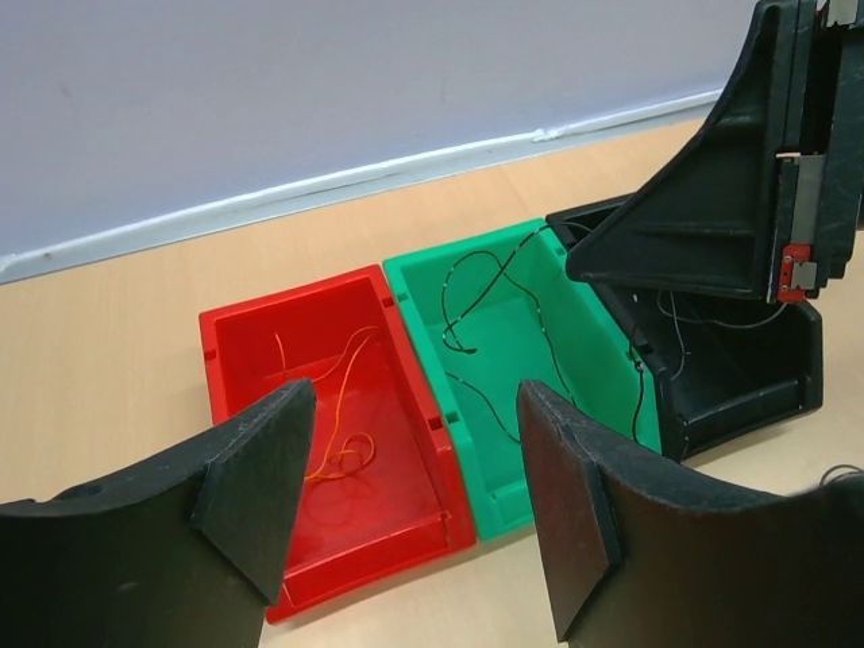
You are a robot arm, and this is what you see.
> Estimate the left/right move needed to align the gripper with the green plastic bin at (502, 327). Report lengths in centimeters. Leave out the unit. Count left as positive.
-5.8
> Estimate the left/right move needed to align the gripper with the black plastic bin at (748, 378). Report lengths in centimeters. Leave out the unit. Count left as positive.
-23.1
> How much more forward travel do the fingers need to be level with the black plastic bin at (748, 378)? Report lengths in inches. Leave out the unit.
5.1
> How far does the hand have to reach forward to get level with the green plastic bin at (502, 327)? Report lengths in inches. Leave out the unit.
7.0
